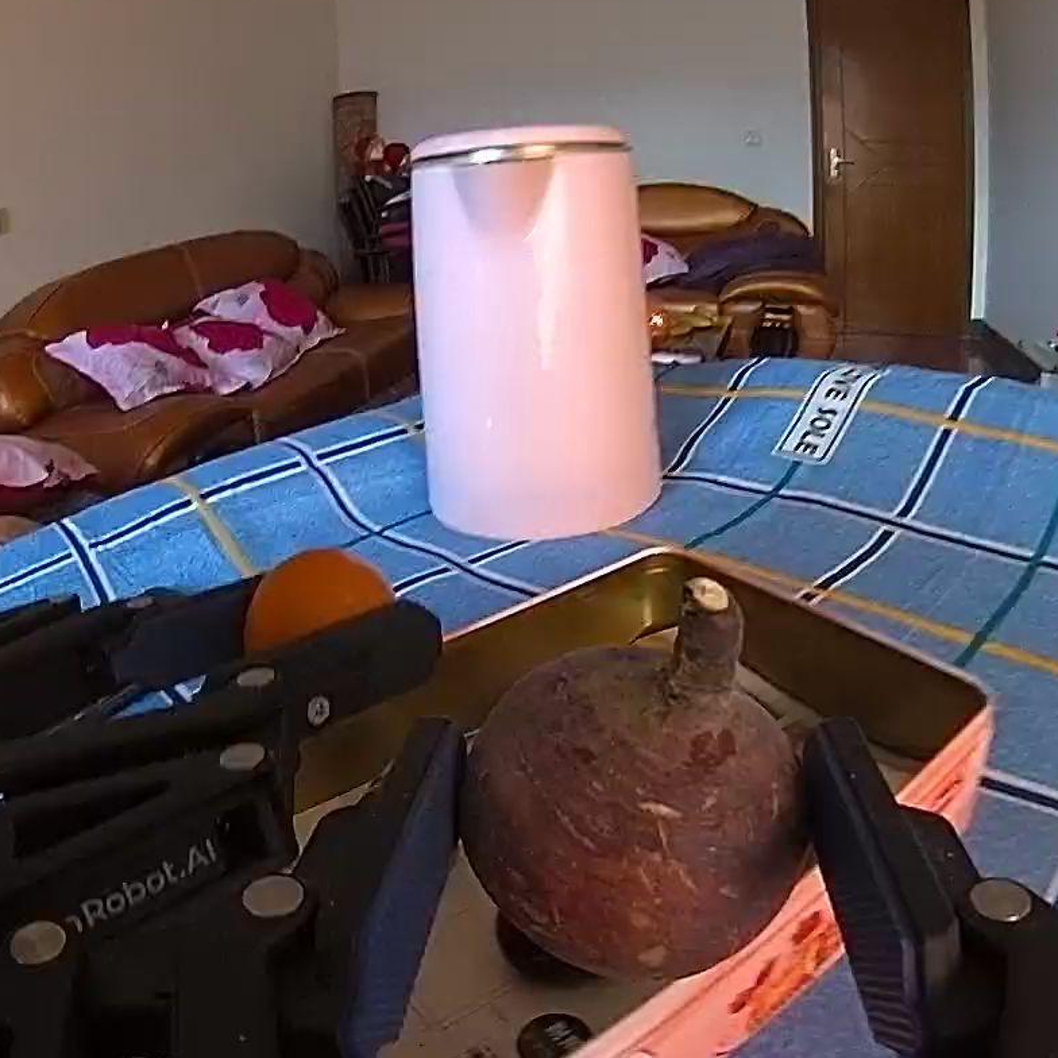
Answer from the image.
Would recording the width of the pale pink kettle at column 533, row 320 in place of the width of the dark red root vegetable at column 630, row 795 overestimate or underestimate the true width of the dark red root vegetable at column 630, row 795?
Overestimate
At the same distance, could all of the pale pink kettle at column 533, row 320 be captured in a frame sized to just contain the dark red root vegetable at column 630, row 795?
No
